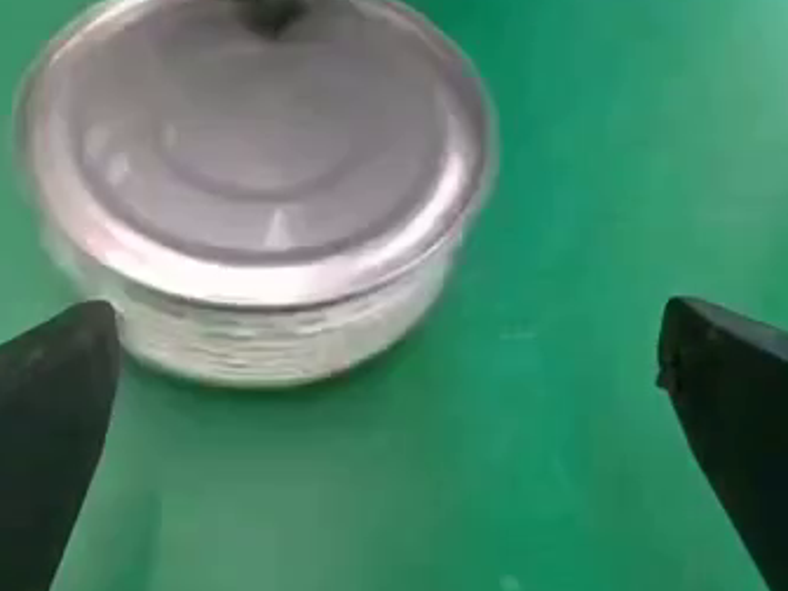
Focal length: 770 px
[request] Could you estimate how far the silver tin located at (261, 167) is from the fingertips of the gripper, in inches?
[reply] 1.7
